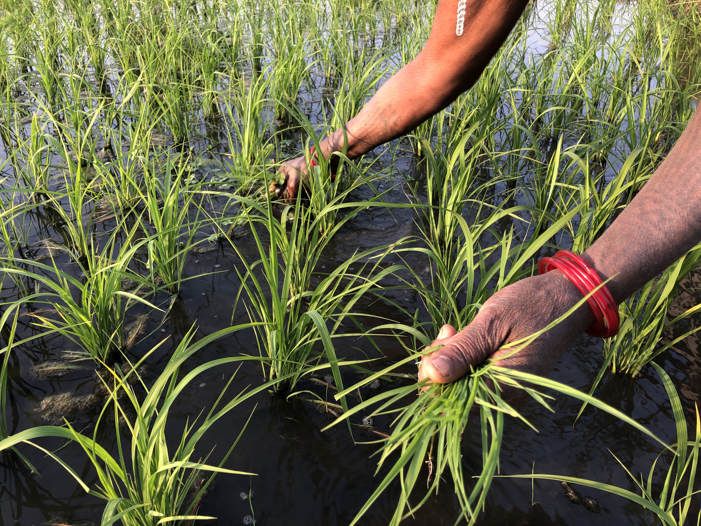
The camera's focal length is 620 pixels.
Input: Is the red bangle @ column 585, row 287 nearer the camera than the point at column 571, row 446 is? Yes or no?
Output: yes
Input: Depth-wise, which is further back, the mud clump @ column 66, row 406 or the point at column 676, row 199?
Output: the mud clump @ column 66, row 406
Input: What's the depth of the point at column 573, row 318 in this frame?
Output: 45.2 cm
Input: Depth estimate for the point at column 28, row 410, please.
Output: 61.3 cm
